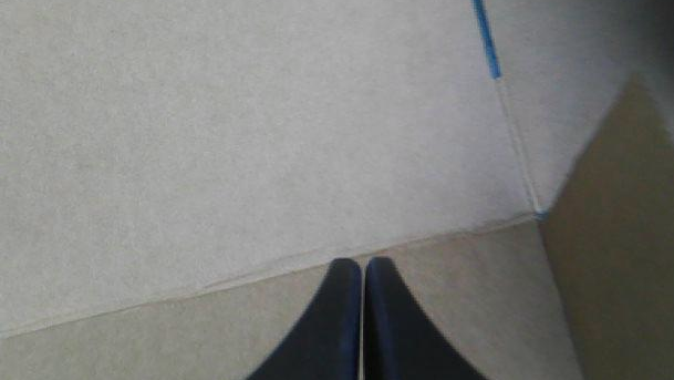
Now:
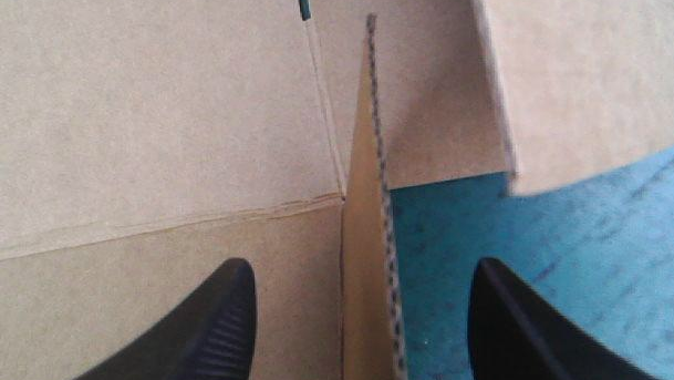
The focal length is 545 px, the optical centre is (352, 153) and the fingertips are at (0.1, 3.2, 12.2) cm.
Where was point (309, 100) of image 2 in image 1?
[501, 139]
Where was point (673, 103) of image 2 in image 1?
out of view
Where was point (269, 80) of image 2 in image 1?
[466, 126]
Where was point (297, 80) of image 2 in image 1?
[489, 125]
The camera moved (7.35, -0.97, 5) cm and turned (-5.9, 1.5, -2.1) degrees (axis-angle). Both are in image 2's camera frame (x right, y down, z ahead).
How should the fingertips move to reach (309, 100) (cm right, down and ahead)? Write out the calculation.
Same point in image 1: (501, 139)
Lens distortion: small
Corrected for the turn = (501, 139) rotated by (5.9, -1.5, 2.1) degrees = (488, 88)
Parallax in x = 488 − 309 = 179 px
Pixels from centre = 488 − 352 = 136 px
Depth = (focal length × move right − pixels from centre × move ahead) ÷ parallax = (545 × 7.35 − 136 × 5) ÷ 179 = (4005.75 − 680) ÷ 179 = 3325.75 ÷ 179 = 18.6 cm
Right of the camera = (x − centre x) × depth ÷ focal length = (309 − 352) × 18.6 ÷ 545 = -1.5 cm
Down from the camera = (y − centre y) × depth ÷ focal length = (100 − 153) × 18.6 ÷ 545 = -1.8 cm
Offset = (right, down, depth) − fingertips = (-1.5, -1.8, 18.6) − (0.1, 3.2, 12.2) = (-1.6, -5.0, 6.4) cm
Would closing now pinch that exact spot? no
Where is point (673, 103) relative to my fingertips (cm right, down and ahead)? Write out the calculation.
Same point in image 1: out of view, so can't triangulate
Estimated depth ≈ 11.6 cm
Right of the camera = (x − centre x) × depth ÷ focal length = (673 − 352) × 11.6 ÷ 545 = 6.8 cm
Down from the camera = (y − centre y) × depth ÷ focal length = (103 − 153) × 11.6 ÷ 545 = -1.1 cm
Offset = (right, down, depth) − fingertips = (6.8, -1.1, 11.6) − (0.1, 3.2, 12.2) = (6.7, -4.3, -0.6) cm
Would closing now pinch that exact spot? no
